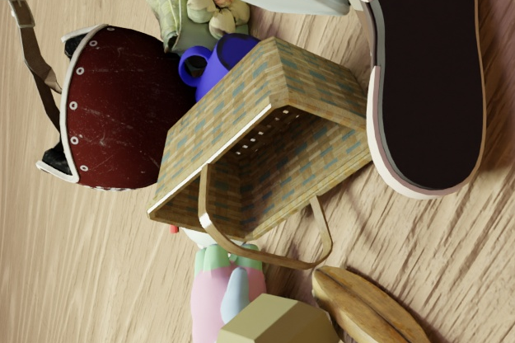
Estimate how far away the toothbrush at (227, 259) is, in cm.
105.3
